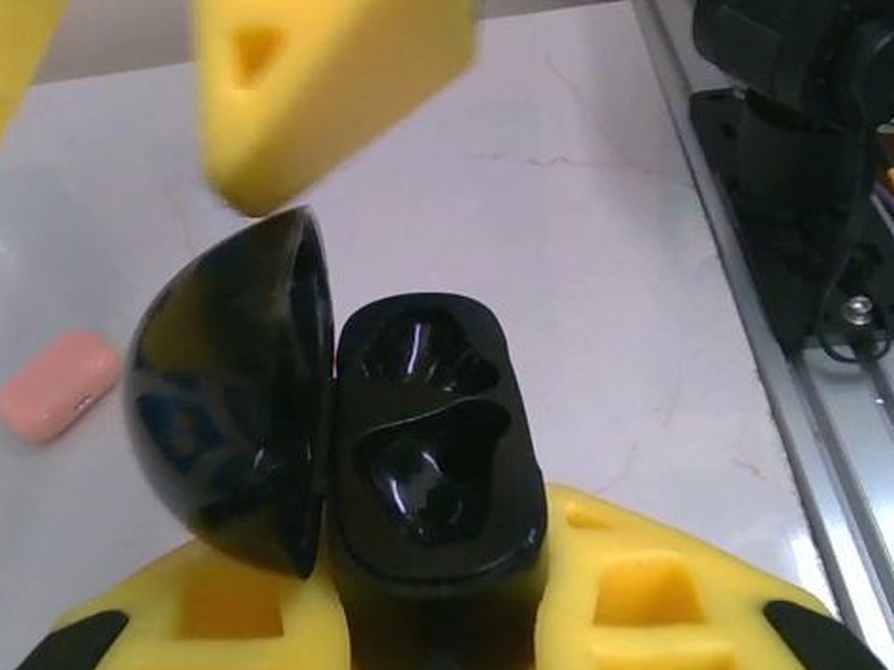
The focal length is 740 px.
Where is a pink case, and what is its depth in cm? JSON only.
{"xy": [64, 381], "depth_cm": 37.1}
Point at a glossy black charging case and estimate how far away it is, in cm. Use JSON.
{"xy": [410, 447], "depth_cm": 7.6}
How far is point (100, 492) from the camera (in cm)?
34.4
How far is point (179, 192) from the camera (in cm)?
50.3
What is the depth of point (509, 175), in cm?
45.7
